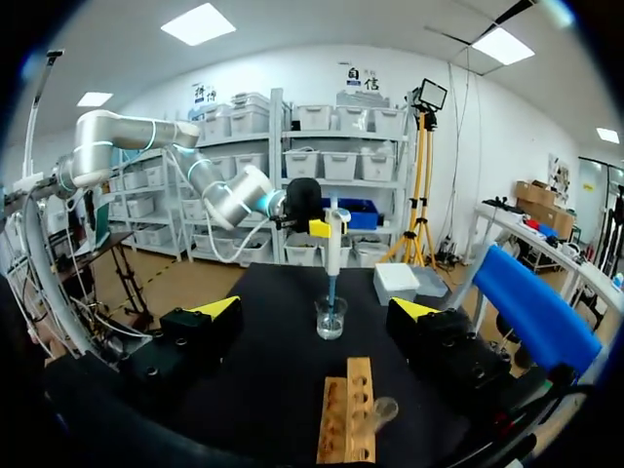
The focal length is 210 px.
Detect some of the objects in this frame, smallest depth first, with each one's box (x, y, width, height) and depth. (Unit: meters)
glass beaker: [315, 296, 32, 44]; 0.390 m
white storage bin: [373, 263, 46, 43]; 0.516 m
white storage bin: [373, 108, 33, 29]; 1.507 m
white storage bin: [297, 105, 35, 26]; 1.555 m
white storage bin: [336, 106, 34, 26]; 1.557 m
white storage bin: [361, 154, 35, 27]; 1.596 m
white storage bin: [323, 152, 35, 28]; 1.608 m
white storage bin: [231, 105, 38, 31]; 1.616 m
yellow tripod: [380, 108, 56, 160]; 1.629 m
white storage bin: [285, 149, 35, 29]; 1.637 m
blue plastic bin: [322, 198, 57, 32]; 1.713 m
white storage bin: [234, 153, 34, 21]; 1.755 m
white storage bin: [145, 166, 19, 20]; 1.849 m
white storage bin: [285, 233, 33, 33]; 1.903 m
white storage bin: [181, 200, 26, 20]; 1.931 m

